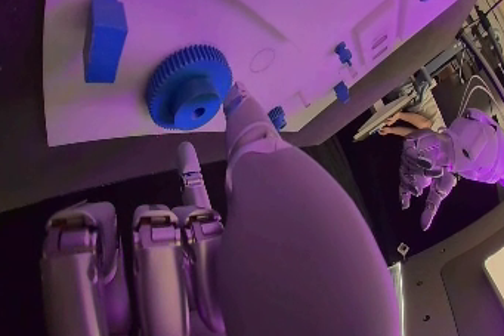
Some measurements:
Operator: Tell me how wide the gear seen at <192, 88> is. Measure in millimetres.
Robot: 54 mm.
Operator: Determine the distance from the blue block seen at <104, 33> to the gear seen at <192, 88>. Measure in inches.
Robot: 2.4 in.
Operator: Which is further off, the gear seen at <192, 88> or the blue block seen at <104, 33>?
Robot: The gear.
